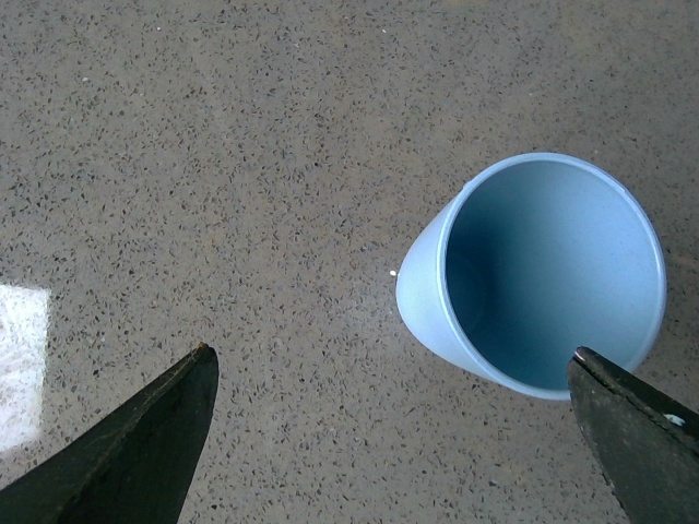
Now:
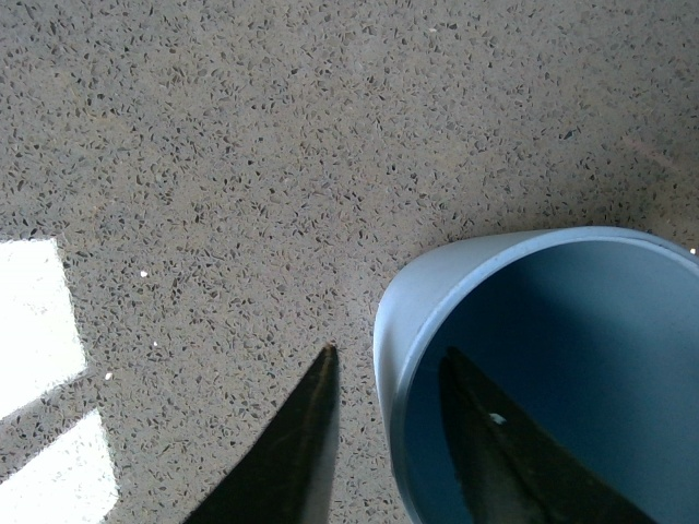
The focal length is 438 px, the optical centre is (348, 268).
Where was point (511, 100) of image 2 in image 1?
[670, 191]
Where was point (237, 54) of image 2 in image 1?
[501, 131]
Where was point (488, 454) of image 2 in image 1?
on the gripper
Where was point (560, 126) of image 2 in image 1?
out of view
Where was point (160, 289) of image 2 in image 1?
hidden
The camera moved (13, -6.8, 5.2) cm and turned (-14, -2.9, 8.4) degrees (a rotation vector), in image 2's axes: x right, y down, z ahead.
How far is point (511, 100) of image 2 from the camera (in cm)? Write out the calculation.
Match in image 1: (670, 191)
Lens distortion: small
With the camera's turn undone = (670, 191) rotated by (14, 2.9, -8.4) degrees = (713, 11)
Parallax in x = 713 − 511 = 202 px
Pixels from centre = 713 − 348 = 365 px
Depth = (focal length × move right − pixels from centre × move ahead) / parallax = (438 × 13 − 365 × 5.2) / 202 = (5694 − 1898) / 202 = 3796 / 202 = 18.8 cm
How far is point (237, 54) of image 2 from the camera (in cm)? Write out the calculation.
Match in image 1: (501, 131)
Lens distortion: small
With the camera's turn undone = (501, 131) rotated by (14, 2.9, -8.4) degrees = (514, -30)
Parallax in x = 514 − 237 = 277 px
Pixels from centre = 514 − 348 = 166 px
Depth = (focal length × move right − pixels from centre × move ahead) / parallax = (438 × 13 − 166 × 5.2) / 277 = (5694 − 863.2) / 277 = 4830.8 / 277 = 17.4 cm
